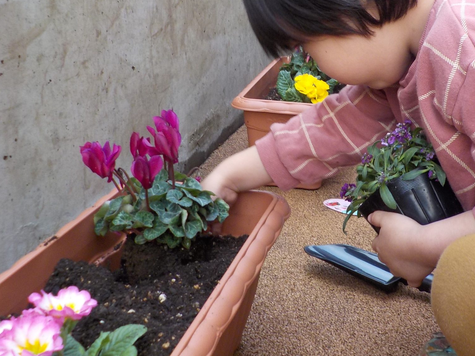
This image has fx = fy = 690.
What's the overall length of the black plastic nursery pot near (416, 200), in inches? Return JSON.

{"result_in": 3.7}

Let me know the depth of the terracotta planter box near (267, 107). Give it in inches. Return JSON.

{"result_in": 47.4}

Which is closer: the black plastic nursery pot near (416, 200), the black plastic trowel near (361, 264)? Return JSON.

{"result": "black plastic nursery pot"}

